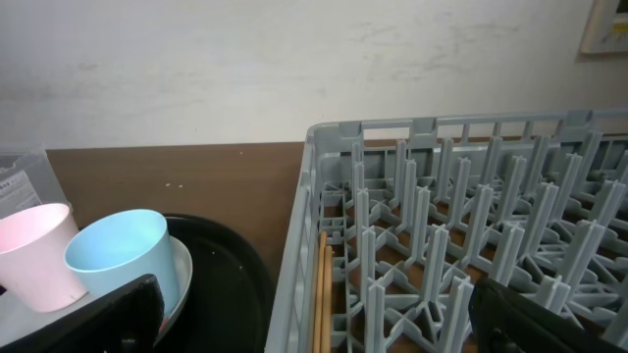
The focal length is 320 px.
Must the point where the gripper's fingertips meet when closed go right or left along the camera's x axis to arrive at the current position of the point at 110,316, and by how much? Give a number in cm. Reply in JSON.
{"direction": "left", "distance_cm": 4.6}

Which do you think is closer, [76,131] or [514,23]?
[514,23]

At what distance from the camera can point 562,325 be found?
6.4 cm

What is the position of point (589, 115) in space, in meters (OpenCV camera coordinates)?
(0.346, -0.076, 0.393)

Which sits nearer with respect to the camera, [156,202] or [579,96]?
[156,202]

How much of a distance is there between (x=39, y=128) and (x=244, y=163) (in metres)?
0.499

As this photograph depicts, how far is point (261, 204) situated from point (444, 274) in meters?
0.258

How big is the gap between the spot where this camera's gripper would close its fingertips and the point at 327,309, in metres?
0.184

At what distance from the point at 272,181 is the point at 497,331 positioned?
0.441 meters

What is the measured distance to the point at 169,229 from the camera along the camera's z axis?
0.398 metres

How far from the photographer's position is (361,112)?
59.8 centimetres

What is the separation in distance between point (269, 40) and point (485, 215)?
0.444 metres

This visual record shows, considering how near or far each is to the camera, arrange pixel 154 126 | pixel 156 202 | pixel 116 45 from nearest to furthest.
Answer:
1. pixel 156 202
2. pixel 116 45
3. pixel 154 126

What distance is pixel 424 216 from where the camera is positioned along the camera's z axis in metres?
0.293

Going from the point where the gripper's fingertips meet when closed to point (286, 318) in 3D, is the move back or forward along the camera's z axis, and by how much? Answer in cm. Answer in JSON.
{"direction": "forward", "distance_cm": 7.6}

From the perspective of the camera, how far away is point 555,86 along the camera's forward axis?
21.30 inches

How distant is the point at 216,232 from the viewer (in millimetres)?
376

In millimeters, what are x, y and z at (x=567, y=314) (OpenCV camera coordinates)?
(200, 108, 246)

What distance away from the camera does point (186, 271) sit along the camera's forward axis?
298 mm

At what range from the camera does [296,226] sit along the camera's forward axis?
23.7 centimetres

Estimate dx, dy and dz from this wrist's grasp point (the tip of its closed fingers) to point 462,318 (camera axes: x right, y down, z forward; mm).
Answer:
(95, 55, 103)

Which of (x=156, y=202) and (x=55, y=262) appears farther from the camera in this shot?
(x=156, y=202)

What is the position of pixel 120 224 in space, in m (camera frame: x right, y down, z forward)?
(-0.170, 0.043, 0.282)

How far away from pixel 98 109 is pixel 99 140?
74 mm

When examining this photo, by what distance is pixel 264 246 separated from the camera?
0.375 metres

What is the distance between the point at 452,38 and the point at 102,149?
2.401 feet

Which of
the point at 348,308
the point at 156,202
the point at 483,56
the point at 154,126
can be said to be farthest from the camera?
the point at 154,126
